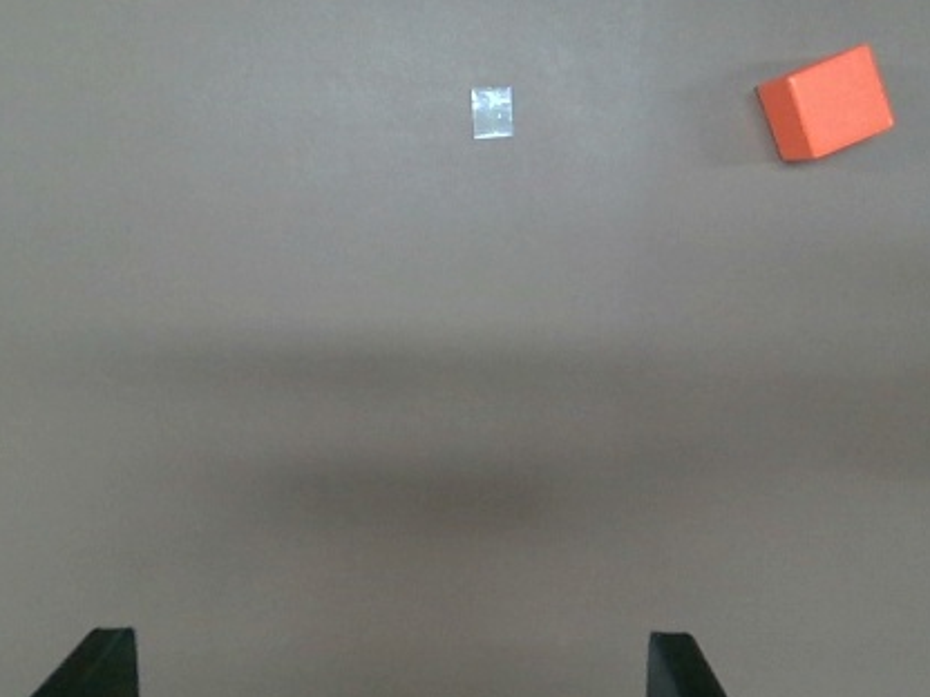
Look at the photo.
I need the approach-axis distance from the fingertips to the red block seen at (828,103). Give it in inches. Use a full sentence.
For the fingertips to be even with the red block seen at (828,103), the arm must advance 13.2 in.
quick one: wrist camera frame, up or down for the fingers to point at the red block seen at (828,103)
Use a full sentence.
In the wrist camera frame, the gripper points at the red block seen at (828,103) by going up.
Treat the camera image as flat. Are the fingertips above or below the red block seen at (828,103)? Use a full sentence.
In the camera image, the fingertips are below the red block seen at (828,103).
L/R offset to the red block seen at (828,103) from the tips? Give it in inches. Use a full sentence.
Seen from the wrist camera, the red block seen at (828,103) is offset from the fingertips by 8.8 in right.
